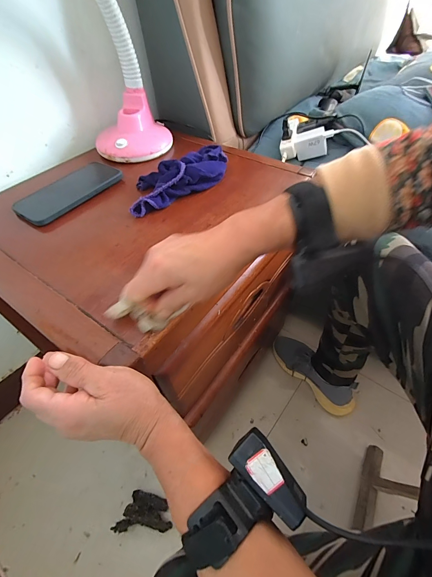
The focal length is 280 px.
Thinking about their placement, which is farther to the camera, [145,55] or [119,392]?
[145,55]

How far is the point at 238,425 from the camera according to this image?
69.0 cm

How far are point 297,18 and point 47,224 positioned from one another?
620mm

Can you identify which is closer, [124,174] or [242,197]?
[242,197]

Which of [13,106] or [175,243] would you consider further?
[13,106]

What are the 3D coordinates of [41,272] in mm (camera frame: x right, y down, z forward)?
(-219, -19, 354)

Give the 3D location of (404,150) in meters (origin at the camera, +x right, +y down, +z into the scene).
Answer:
(0.154, -0.113, 0.231)

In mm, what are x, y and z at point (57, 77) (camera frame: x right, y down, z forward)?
(-280, -372, 507)

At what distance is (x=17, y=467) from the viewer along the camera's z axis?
0.66 meters

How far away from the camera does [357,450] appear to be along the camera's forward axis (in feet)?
2.12

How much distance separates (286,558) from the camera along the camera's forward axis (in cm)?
19.9

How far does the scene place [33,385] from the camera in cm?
24.1

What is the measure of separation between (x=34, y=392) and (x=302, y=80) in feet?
2.63

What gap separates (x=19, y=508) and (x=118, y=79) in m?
0.93

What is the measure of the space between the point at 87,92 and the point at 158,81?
0.542 ft

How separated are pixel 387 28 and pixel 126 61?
1.26 meters

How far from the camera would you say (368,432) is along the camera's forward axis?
0.67 meters

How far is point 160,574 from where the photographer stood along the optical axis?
0.788ft

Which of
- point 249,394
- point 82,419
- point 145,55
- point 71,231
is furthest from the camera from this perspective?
point 249,394

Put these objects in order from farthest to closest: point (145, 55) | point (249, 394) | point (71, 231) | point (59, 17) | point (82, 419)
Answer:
point (249, 394), point (145, 55), point (59, 17), point (71, 231), point (82, 419)

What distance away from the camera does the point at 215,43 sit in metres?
0.52

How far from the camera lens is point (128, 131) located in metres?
0.53

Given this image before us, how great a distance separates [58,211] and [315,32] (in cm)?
66.3
